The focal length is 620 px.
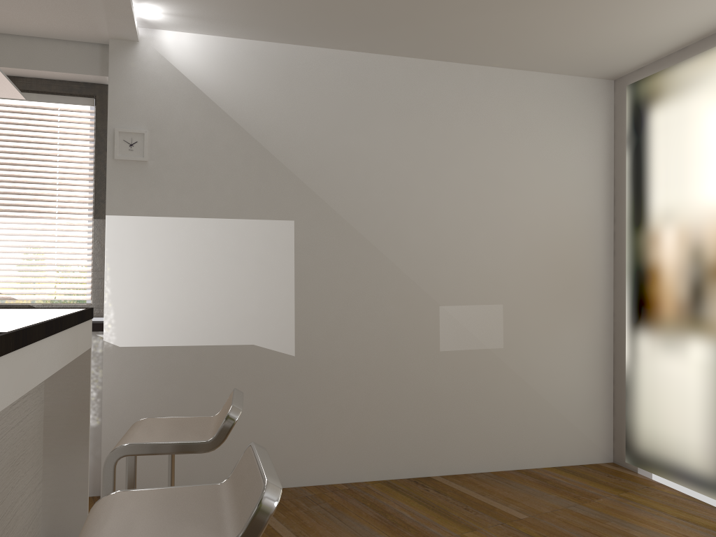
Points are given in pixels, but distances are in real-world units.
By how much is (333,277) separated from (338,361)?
0.53m

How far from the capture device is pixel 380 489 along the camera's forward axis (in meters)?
3.82

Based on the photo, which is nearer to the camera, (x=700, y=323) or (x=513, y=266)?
(x=700, y=323)

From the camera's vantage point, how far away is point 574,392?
4.36m

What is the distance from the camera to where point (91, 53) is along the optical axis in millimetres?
3668

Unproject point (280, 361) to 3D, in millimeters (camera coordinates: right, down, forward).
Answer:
(-481, 575, 3822)

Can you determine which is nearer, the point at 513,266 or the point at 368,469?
the point at 368,469

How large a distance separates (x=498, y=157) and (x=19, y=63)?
301cm

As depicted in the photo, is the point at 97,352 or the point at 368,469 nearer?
the point at 97,352

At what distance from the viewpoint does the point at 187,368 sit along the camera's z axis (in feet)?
12.1

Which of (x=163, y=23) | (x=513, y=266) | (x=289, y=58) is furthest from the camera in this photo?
(x=513, y=266)

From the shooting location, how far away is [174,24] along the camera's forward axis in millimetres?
3584

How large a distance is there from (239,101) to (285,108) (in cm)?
28

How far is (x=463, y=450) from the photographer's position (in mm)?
4135

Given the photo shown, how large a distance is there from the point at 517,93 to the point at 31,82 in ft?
10.2

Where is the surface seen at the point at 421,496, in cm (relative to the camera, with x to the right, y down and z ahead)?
(38, 136, 369)

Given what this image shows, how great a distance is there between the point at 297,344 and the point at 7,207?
460 inches

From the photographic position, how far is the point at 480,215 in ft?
13.8

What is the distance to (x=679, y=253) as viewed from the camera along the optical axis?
384cm

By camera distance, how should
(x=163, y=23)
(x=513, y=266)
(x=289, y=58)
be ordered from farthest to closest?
(x=513, y=266) > (x=289, y=58) > (x=163, y=23)

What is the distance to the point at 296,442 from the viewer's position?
3.84 m

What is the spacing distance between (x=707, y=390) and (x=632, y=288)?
87cm

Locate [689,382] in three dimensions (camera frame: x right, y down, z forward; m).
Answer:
(2.00, 0.69, 3.75)
